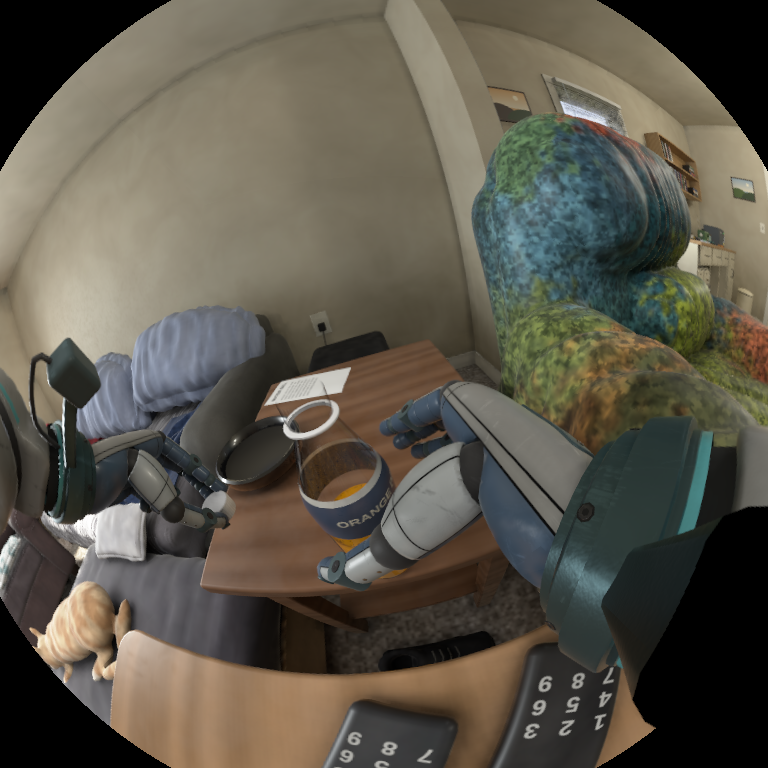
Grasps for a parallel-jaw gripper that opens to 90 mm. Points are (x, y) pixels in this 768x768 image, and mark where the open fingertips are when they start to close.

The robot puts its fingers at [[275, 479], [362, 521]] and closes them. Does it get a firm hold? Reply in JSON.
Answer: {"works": false, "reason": "slips"}

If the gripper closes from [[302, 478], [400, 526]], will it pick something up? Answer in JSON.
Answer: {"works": false, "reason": "finger_hits_object"}

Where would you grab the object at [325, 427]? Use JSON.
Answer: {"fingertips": [[289, 473], [368, 433]]}

